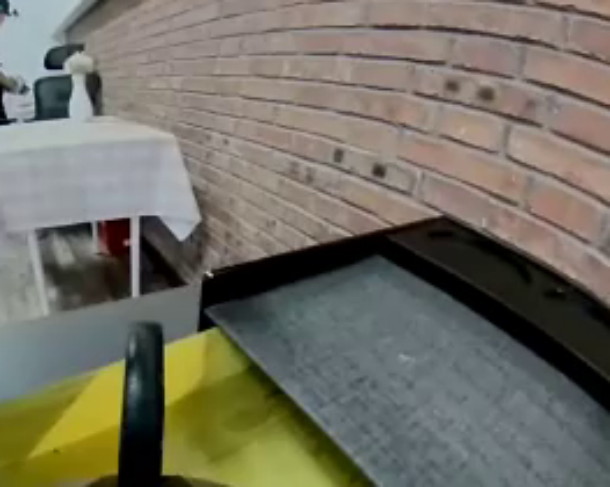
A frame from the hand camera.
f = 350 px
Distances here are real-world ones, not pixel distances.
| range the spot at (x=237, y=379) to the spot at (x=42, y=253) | 83.3 inches |
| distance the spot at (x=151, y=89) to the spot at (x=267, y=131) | 36.1 inches |
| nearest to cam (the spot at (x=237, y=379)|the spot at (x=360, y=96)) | the spot at (x=237, y=379) |
